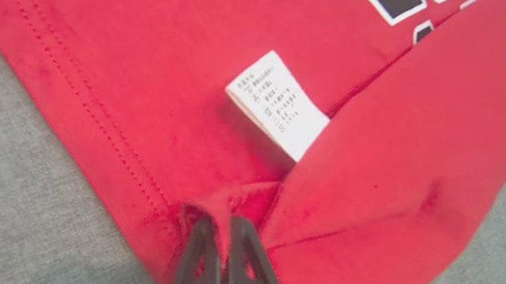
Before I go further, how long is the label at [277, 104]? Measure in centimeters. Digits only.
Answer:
3.3
